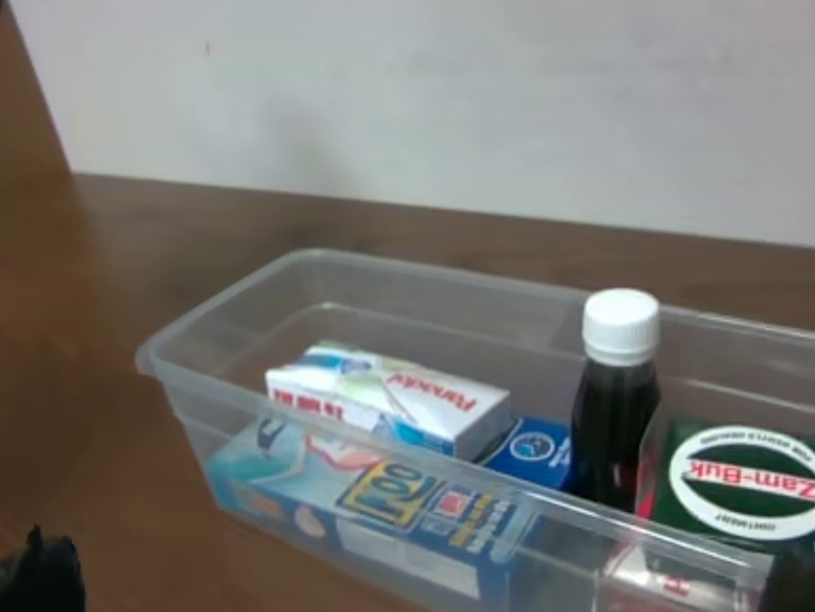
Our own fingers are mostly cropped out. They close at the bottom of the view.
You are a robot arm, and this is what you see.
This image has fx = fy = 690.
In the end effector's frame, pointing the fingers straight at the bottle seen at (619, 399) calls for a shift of 7.9 cm to the right and 6.5 cm down.
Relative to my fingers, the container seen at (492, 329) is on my right.
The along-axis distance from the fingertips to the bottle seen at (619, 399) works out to 17.4 cm.
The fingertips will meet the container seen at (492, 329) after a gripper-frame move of 3.4 cm to the right, 6.7 cm down and 25.1 cm forward.
